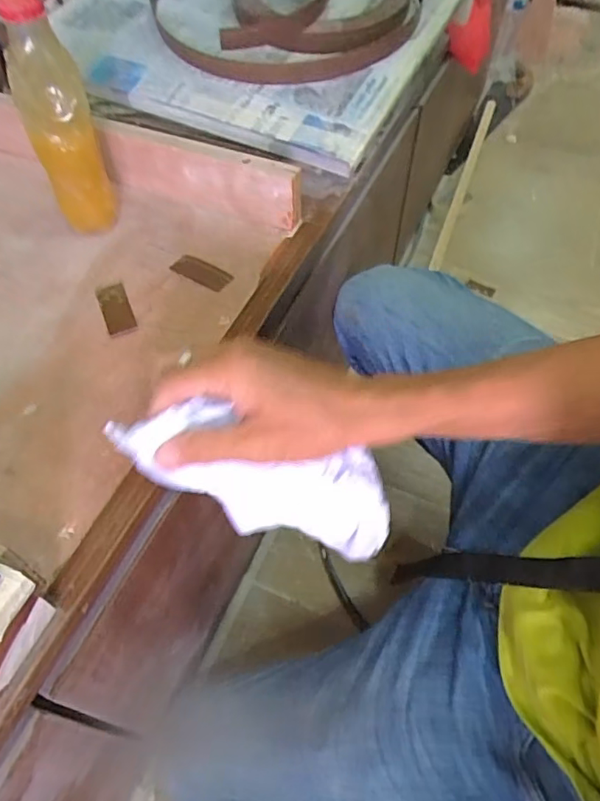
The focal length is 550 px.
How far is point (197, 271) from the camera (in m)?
0.46
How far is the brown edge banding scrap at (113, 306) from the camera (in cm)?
43.9
